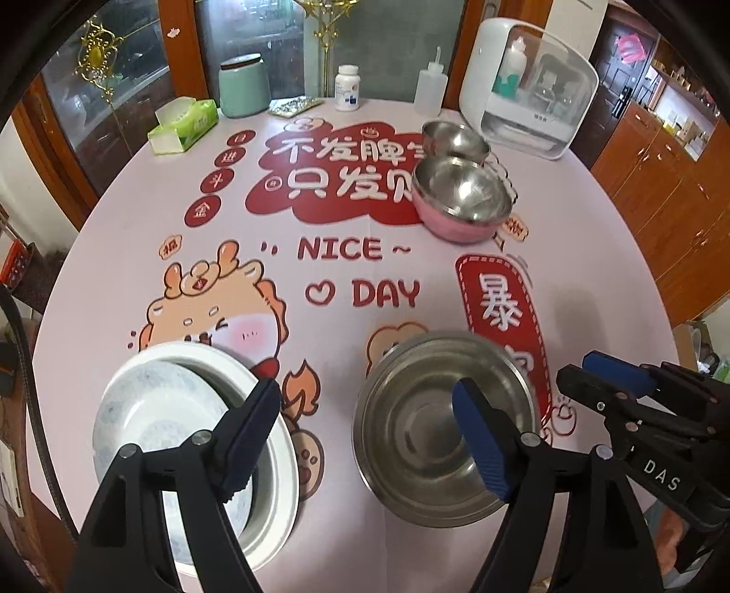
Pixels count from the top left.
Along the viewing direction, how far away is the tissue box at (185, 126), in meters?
0.361
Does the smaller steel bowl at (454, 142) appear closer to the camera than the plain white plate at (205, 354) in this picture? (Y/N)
N
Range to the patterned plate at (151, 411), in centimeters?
19.1
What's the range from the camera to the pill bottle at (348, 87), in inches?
16.6
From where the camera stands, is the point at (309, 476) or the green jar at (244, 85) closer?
point at (309, 476)
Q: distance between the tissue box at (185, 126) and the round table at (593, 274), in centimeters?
75.3
